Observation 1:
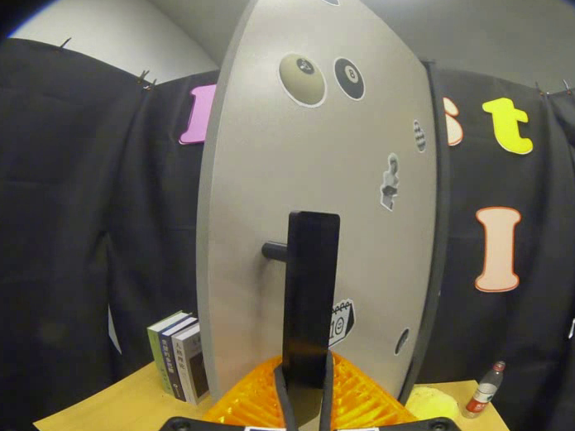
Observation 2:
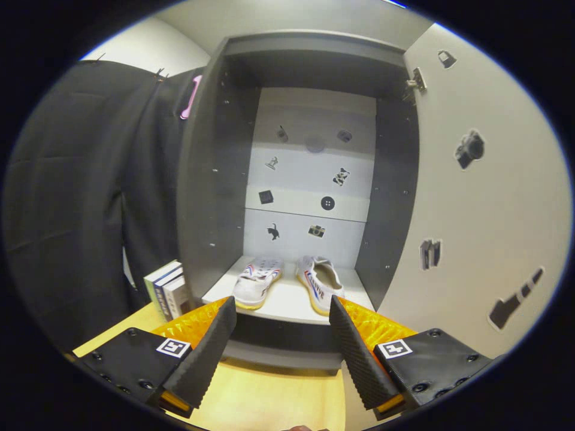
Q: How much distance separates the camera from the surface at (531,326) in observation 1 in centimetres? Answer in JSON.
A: {"answer_cm": 58.3}
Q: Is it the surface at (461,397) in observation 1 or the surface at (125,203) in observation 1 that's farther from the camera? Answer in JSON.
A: {"answer": "surface at (125,203) in observation 1"}
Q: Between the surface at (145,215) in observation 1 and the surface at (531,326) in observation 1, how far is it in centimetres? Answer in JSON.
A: {"answer_cm": 150.4}
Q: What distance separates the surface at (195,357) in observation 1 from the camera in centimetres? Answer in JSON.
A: {"answer_cm": 55.7}
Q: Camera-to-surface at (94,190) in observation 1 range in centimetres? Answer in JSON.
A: {"answer_cm": 85.9}
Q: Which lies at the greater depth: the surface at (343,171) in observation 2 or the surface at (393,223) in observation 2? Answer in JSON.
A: {"answer": "surface at (343,171) in observation 2"}
